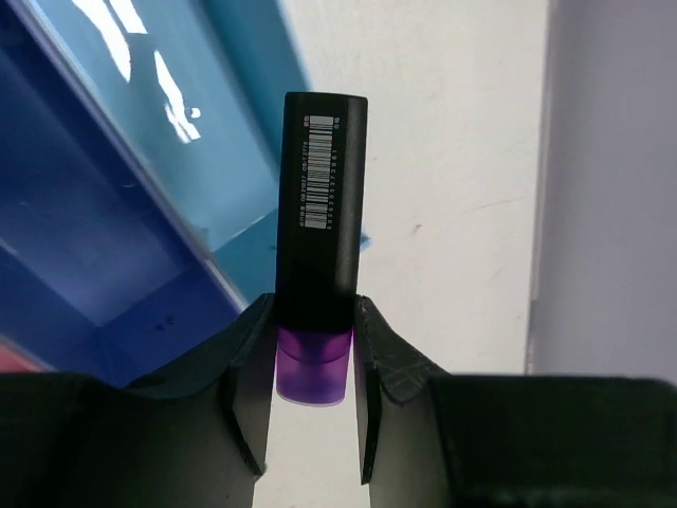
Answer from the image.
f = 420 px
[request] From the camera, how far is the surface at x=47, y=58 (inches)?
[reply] ~6.7 inches.
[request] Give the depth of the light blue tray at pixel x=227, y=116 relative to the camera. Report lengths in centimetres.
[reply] ~22.4 centimetres.
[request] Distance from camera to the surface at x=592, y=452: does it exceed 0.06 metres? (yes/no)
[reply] No.
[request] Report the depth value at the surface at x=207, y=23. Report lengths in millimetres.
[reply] ~198 millimetres.
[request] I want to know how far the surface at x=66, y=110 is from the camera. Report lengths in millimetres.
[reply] ~182 millimetres.
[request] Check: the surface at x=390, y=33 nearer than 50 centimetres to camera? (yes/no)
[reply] Yes.
